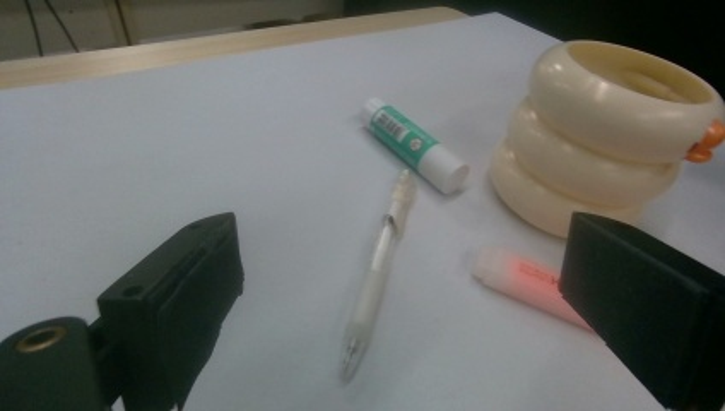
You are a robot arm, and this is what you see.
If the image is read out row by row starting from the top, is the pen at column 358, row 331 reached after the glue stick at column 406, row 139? yes
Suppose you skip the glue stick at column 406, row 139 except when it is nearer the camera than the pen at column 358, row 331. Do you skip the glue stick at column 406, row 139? yes
